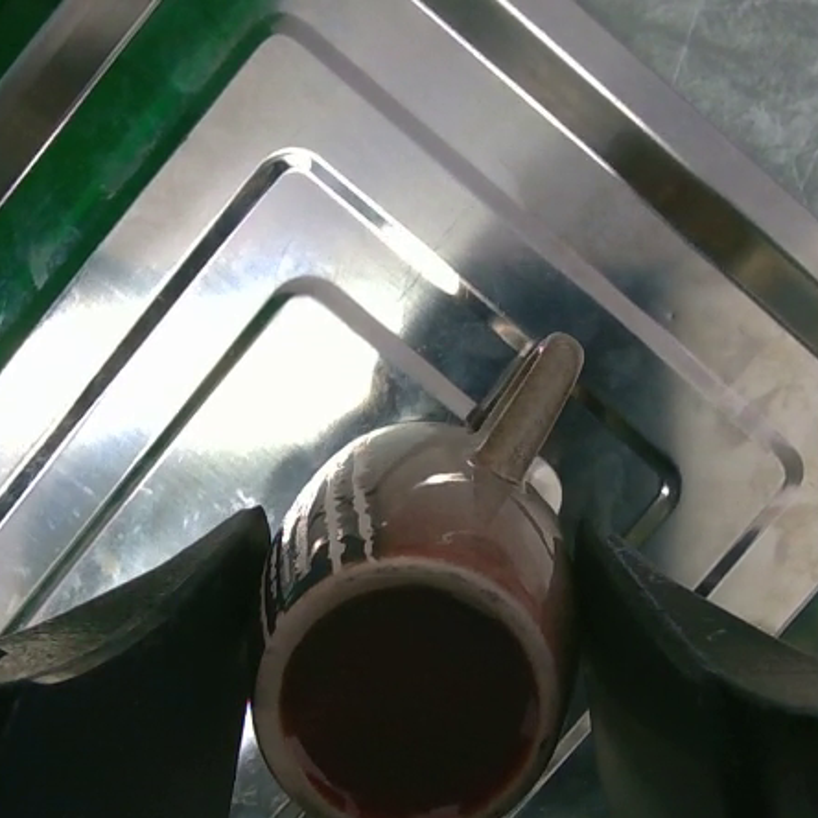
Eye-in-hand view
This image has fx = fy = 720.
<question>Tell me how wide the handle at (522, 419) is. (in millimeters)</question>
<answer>11</answer>
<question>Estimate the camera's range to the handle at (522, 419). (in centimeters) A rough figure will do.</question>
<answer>13</answer>
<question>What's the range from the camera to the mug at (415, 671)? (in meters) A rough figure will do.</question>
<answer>0.10</answer>
